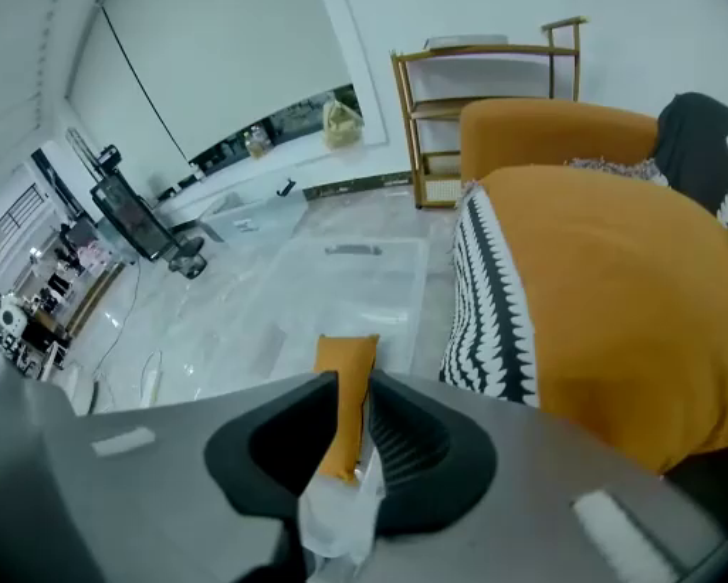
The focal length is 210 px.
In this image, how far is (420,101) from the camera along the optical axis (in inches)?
30.85

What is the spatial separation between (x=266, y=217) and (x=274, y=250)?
0.639ft

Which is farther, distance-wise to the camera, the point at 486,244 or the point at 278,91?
the point at 278,91

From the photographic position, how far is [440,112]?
614mm

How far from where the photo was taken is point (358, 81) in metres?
0.74

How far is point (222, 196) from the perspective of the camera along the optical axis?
1427 millimetres

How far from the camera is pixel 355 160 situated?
111.3 centimetres

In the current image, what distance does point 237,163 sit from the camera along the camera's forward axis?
1.46 metres

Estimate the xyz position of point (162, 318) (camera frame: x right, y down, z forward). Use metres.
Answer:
(-1.332, 0.222, 1.106)

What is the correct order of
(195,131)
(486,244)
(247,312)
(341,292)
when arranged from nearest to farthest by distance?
1. (486,244)
2. (247,312)
3. (341,292)
4. (195,131)

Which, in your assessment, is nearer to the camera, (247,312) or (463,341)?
(463,341)

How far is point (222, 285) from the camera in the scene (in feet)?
3.63

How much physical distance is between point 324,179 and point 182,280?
1298 millimetres

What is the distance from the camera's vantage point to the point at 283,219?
1127mm

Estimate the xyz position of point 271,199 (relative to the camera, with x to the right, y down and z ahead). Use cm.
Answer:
(-48.6, -47.9, 100.2)

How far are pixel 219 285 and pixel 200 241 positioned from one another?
0.82m

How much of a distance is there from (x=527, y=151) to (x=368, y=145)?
90.3cm

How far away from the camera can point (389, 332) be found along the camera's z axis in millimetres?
683

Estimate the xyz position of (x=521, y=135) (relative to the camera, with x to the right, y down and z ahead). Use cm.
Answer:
(34.7, -32.2, 33.2)

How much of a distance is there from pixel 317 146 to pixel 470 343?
1.33 meters

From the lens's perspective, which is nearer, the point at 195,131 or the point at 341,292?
the point at 341,292

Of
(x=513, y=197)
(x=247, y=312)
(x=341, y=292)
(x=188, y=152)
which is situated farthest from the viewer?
(x=188, y=152)

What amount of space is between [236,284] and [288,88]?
1.22m
